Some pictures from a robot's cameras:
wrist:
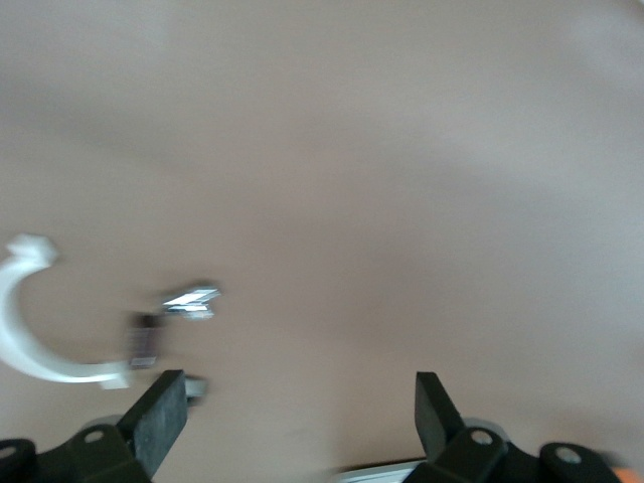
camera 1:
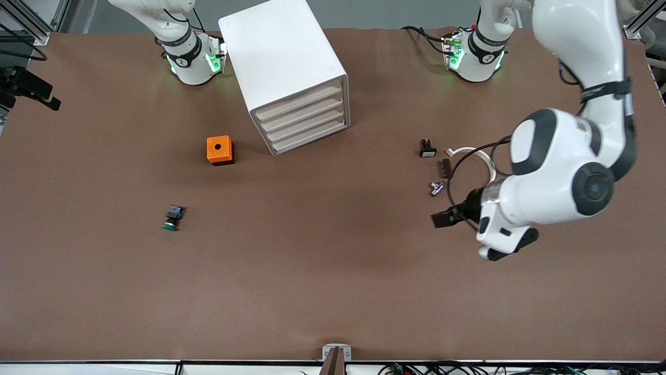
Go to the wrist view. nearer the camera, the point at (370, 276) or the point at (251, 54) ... the point at (251, 54)
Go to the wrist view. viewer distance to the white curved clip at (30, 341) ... 446 millimetres
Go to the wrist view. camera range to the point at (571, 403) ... 608 millimetres
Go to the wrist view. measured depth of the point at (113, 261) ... 421 millimetres
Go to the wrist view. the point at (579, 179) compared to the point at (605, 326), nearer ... the point at (579, 179)
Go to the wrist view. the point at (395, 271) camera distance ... 470 millimetres
